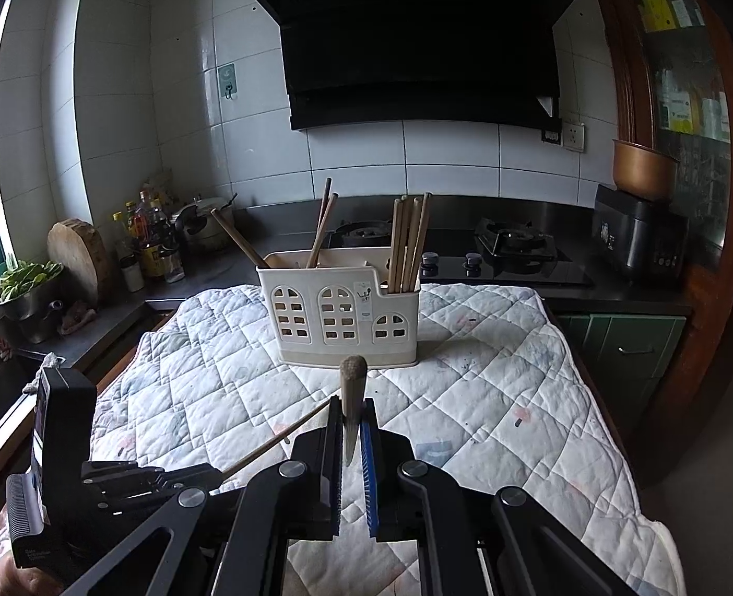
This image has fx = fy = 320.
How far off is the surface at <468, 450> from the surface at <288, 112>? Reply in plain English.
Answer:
Straight-line distance, the surface at <288, 112> to the surface at <468, 450>: 113.5 cm.
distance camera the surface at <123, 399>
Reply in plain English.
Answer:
From the viewpoint of this photo, the surface at <123, 399> is 37.1 cm away.
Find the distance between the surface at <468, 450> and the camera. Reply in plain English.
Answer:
Judging by eye, the surface at <468, 450> is 28.8 cm from the camera.
